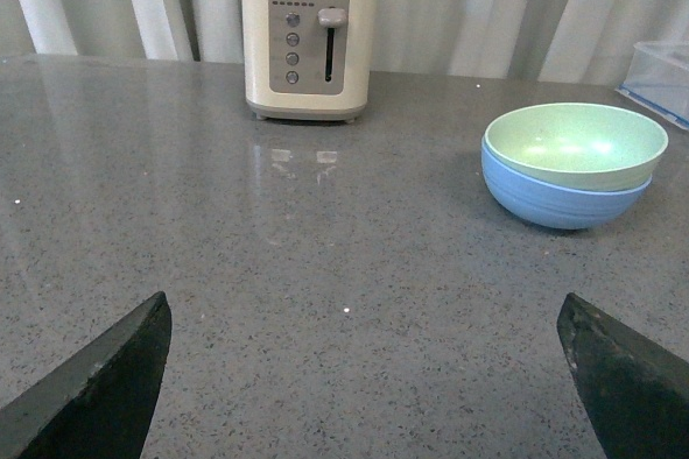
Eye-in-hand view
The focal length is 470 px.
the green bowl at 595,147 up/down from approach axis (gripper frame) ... down by 98 mm
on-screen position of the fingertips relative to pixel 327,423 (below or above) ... above
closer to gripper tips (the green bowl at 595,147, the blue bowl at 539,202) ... the blue bowl
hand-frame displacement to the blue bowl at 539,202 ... right by 169 mm, down by 109 mm, forward by 247 mm
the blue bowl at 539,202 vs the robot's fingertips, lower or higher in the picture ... higher
